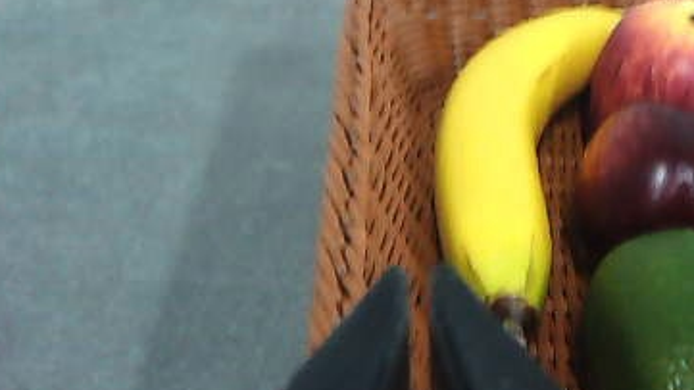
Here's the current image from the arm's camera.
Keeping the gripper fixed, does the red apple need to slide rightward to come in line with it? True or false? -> false
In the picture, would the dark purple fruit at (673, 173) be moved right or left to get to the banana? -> left
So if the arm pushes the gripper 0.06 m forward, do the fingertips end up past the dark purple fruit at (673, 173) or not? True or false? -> false
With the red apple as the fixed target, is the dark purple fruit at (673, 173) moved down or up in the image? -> up
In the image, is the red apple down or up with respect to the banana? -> up
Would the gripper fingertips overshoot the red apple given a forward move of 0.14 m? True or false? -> false
